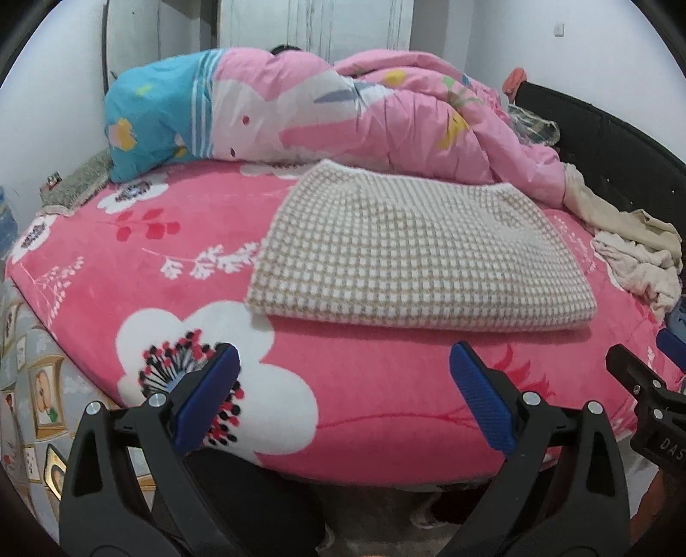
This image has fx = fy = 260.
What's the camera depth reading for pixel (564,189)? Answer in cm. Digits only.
52.2
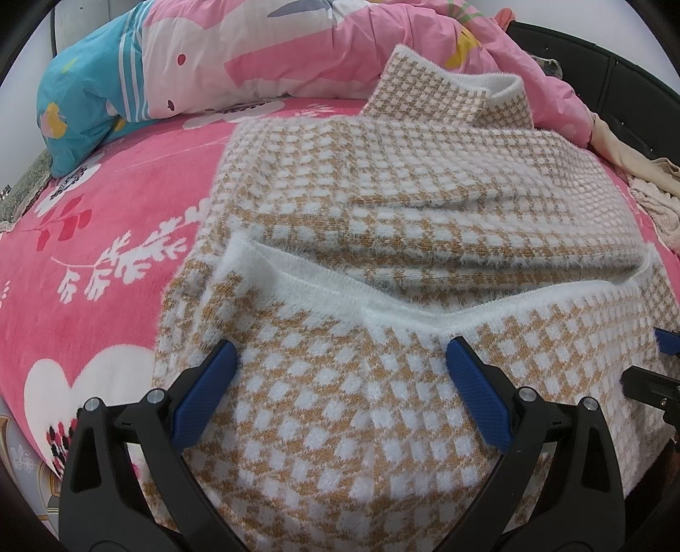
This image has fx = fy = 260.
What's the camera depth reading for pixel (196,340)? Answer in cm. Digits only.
9.4
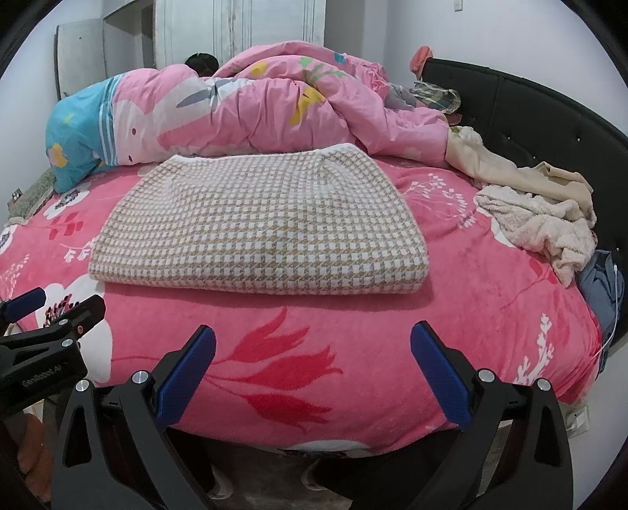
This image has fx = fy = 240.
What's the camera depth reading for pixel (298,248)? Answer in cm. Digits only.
25.9
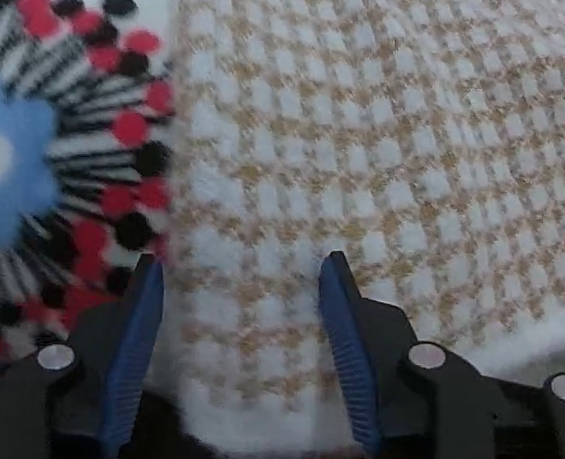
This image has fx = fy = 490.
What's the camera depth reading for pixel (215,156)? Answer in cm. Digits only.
11.8
